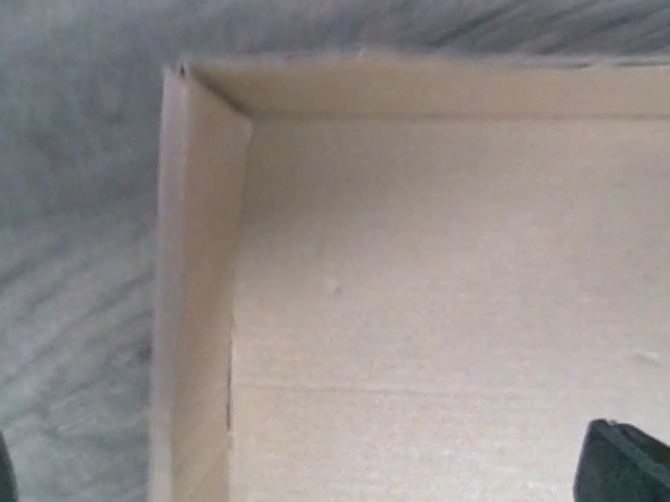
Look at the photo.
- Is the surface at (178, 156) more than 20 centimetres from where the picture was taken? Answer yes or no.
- No
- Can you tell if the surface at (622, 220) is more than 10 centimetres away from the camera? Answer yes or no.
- Yes
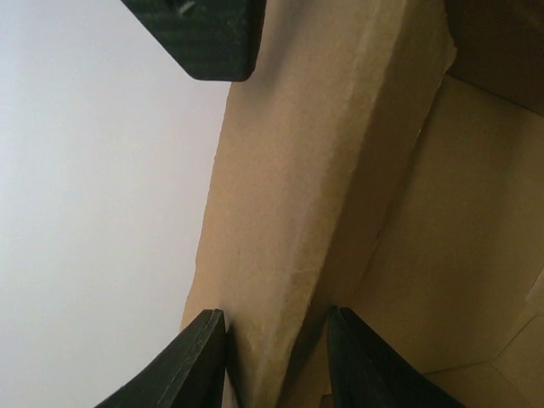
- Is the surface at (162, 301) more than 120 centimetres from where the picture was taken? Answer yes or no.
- No
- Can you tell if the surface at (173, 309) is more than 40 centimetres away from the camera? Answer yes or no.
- Yes
